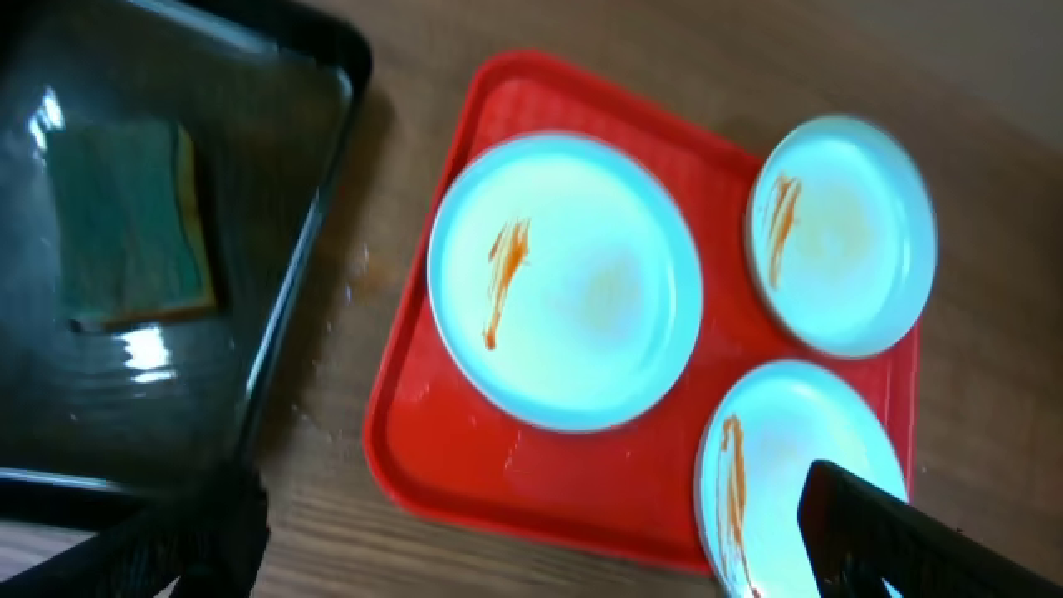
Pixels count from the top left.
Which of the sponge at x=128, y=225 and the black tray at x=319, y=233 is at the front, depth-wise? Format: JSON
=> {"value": "sponge"}
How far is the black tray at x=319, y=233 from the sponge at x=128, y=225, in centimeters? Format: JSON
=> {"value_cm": 8.8}
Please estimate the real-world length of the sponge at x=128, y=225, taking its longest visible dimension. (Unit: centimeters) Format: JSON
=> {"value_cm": 9.1}
